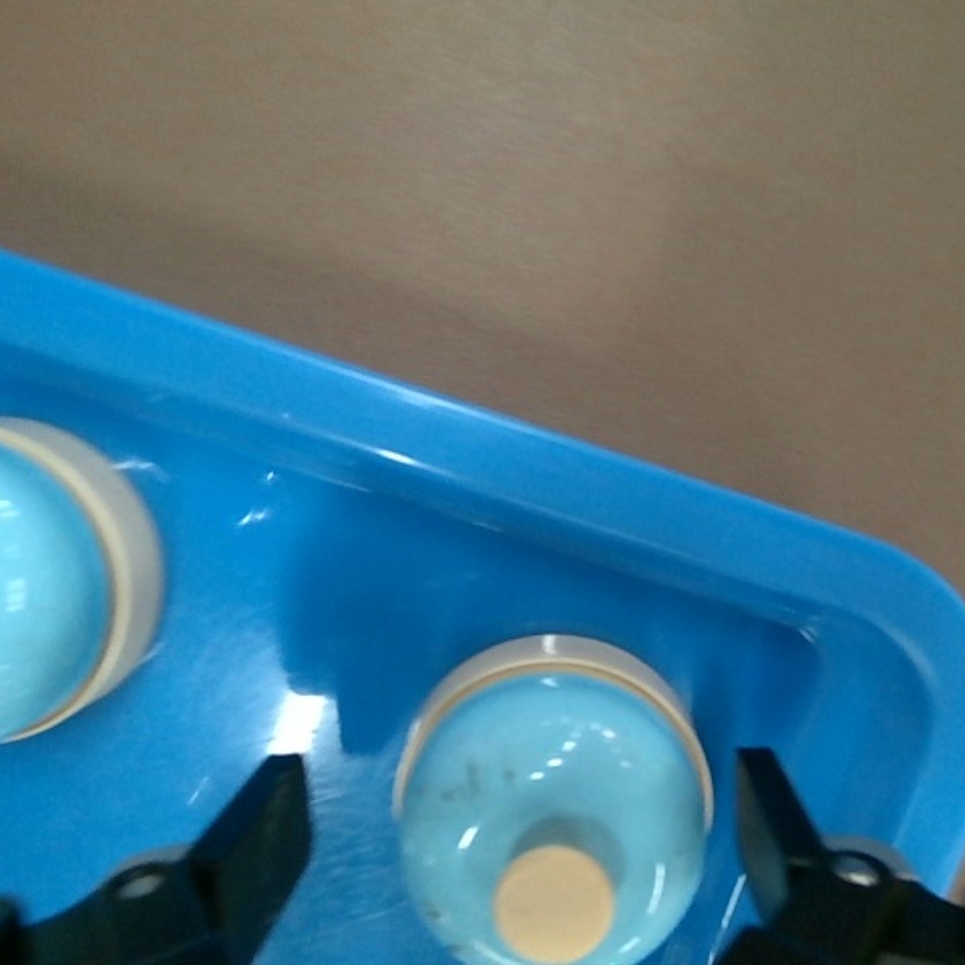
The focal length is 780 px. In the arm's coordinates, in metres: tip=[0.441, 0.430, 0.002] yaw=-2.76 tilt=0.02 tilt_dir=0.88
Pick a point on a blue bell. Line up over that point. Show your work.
Blue bell: at (551, 795)
Spot straight below the gripper: (522, 768)
Offset right in the image ≈ 0.008 m
Offset up in the image ≈ 0.013 m (measured parallel to the ground, though from here the point appears below the landing spot)
Image right, in the arm's axes = (cos(yaw), sin(yaw)) = (cos(-2.76), sin(-2.76)) = (-0.928, -0.372)
Image up, in the arm's axes = (-sin(yaw), cos(yaw)) = (0.372, -0.928)
Move = offset right · image right + offset up · image up = 0.008 · (-0.928, -0.372) + 0.013 · (0.372, -0.928) = (-0.003, -0.015) m
Goal = tip + move = (0.441, 0.430) + (-0.003, -0.015) = (0.438, 0.415) m
Length of the move = √((-0.003)² + (-0.015)²) = 0.015 m
Lined up before the move (within 0.02 m)? 0.015 < 0.02, so yes
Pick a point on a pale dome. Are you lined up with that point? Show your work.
Pale dome: at (15, 586)
Spot straight below the gripper: (522, 768)
Offset right in the image ≈ -0.081 m
Offset up in the image ≈ 0.049 m
Image right, in the arm's axes = (cos(yaw), sin(yaw)) = (cos(-2.76), sin(-2.76)) = (-0.928, -0.372)
Image up, in the arm's axes = (-sin(yaw), cos(yaw)) = (0.372, -0.928)
Move = offset right · image right + offset up · image up = -0.081 · (-0.928, -0.372) + 0.049 · (0.372, -0.928) = (0.093, -0.015) m
Goal = tip + move = (0.441, 0.430) + (0.093, -0.015) = (0.534, 0.415) m
Length of the move = √(0.093² + (-0.015)²) = 0.094 m
Lined up (within 0.02 m)? 0.094 ≥ 0.02, so no
